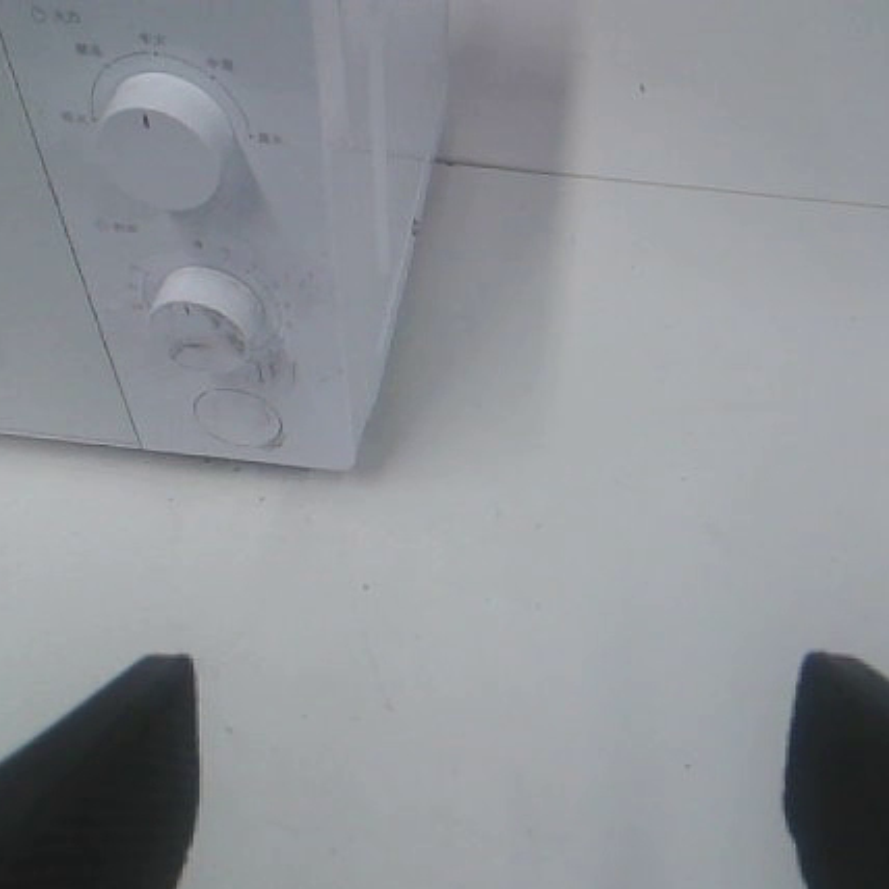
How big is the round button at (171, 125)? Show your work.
Real span ≈ 3.8 cm
Edges: (141, 198), (189, 83)
Span in pixels = √((189 − 141)² + (198 − 83)²) = 125 px
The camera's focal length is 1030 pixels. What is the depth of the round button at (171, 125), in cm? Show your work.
Distance = focal length × real span / span in pixels = 1030 × 3.8 / 125 = 31.3 cm
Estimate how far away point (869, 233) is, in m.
0.596
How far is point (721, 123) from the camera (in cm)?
65.4
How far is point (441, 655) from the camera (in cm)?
41.5
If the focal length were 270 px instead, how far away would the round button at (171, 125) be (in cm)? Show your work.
Distance = focal length × real span / span in pixels = 270 × 3.8 / 125 = 8.2 cm
